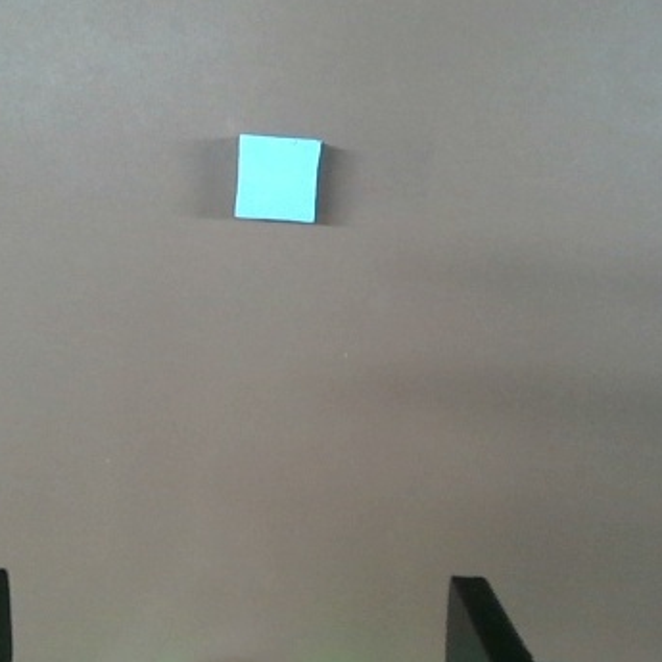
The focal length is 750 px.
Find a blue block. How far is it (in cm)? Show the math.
Location: (277, 167)
Opposite edges: (275, 220), (280, 138)
Span in pixels = sqrt((280 - 275)^2 + (220 - 138)^2) = 82 px
Real span ≈ 5.8 cm
Depth = focal length * real span / span in pixels = 750 * 5.8 / 82 = 53.0 cm
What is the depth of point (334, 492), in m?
0.659
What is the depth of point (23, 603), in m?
0.699
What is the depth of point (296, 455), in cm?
65.2
